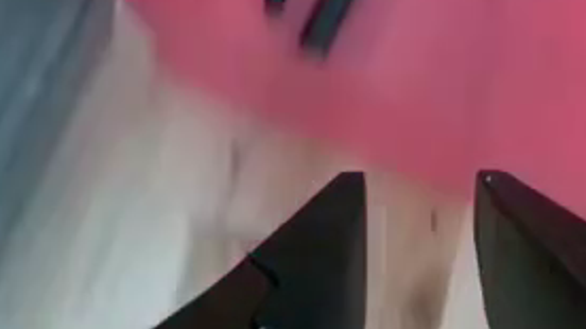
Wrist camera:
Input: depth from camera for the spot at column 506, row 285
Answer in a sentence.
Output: The depth of the spot at column 506, row 285 is 8.9 cm.
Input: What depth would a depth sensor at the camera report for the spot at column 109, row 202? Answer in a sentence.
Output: Seen from the camera, the spot at column 109, row 202 lies at a depth of 21.4 cm.
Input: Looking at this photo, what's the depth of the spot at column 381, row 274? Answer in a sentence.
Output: The spot at column 381, row 274 lies at roughly 22.1 cm from the camera.
